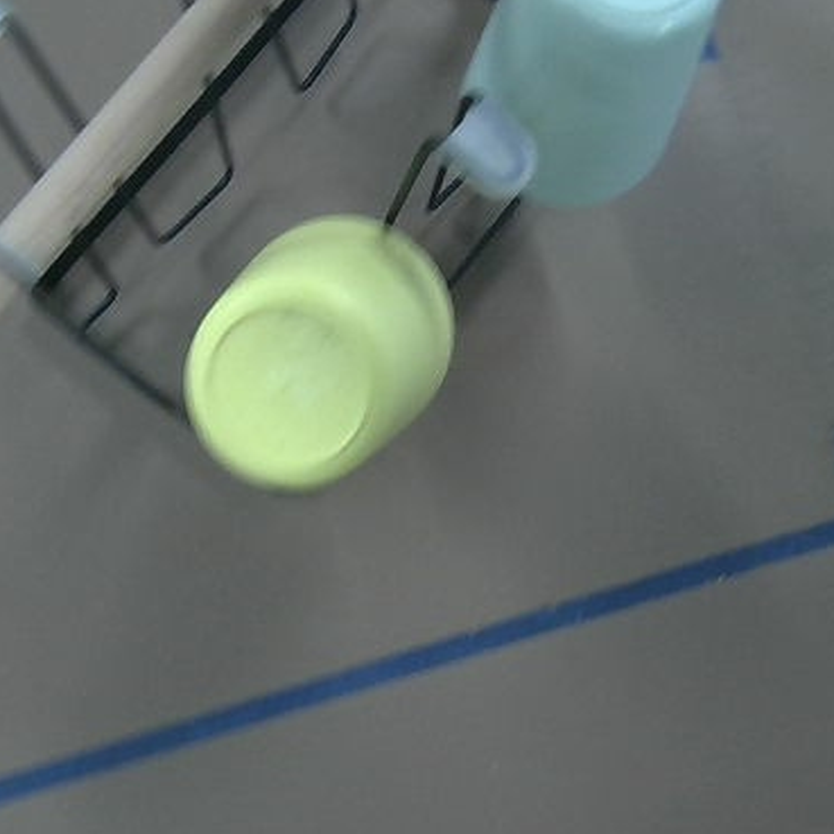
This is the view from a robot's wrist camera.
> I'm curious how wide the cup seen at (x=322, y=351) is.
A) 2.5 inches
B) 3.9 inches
A) 2.5 inches
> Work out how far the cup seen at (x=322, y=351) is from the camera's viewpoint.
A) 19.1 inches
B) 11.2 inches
B) 11.2 inches
